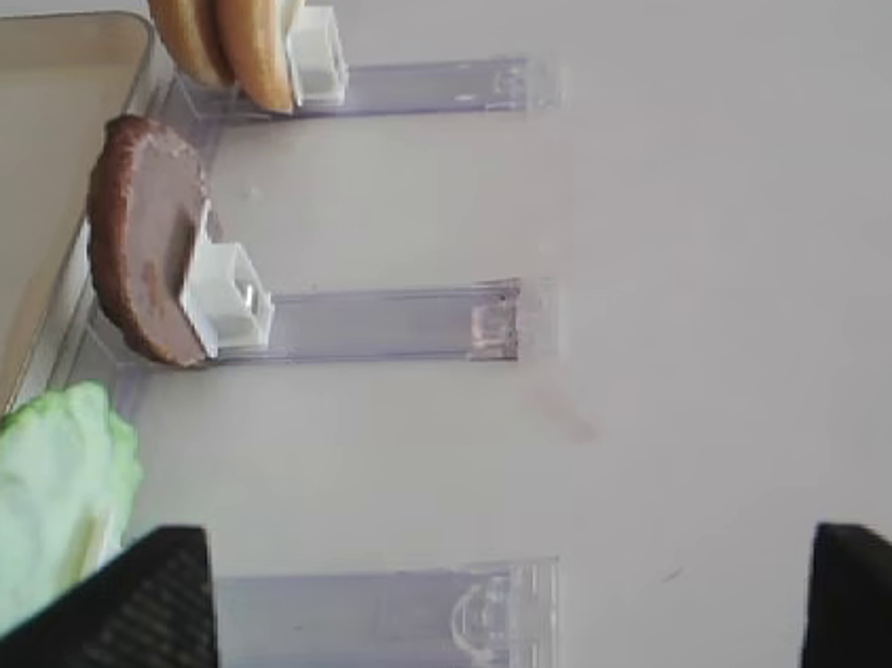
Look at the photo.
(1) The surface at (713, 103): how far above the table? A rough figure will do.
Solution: about 0 in
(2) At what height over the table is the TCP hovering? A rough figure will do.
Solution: about 8 in
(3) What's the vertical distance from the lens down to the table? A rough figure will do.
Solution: about 13 in
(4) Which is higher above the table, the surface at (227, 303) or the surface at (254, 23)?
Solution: the surface at (254, 23)
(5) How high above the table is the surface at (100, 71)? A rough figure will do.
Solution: about 0 in
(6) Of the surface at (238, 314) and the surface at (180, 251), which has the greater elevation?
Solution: the surface at (180, 251)
